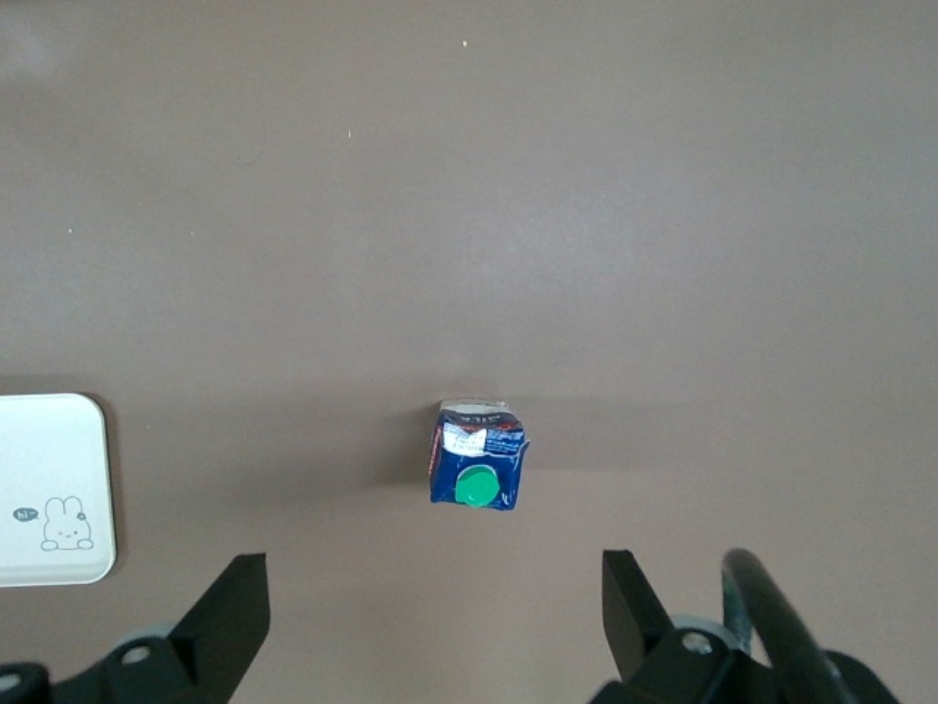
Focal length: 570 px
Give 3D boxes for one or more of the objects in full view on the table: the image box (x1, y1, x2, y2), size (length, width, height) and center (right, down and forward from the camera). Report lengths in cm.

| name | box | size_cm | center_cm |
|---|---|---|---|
| blue carton | [429, 399, 529, 510] | [7.1, 6.9, 20.8] | [0.6, 7.8, 53.7] |

